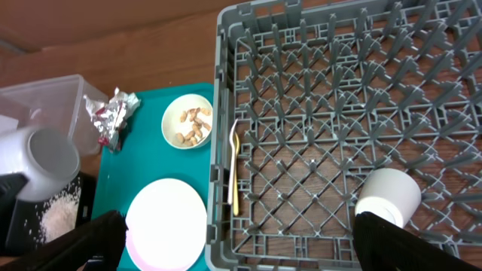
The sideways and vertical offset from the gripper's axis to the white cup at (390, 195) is 7.6 in right and 5.1 in down.
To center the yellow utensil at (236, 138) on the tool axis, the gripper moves 0.3 in left and 5.2 in down.
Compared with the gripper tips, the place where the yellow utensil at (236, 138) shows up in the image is higher.
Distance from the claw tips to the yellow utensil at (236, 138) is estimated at 14.8 in.
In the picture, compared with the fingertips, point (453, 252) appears lower.
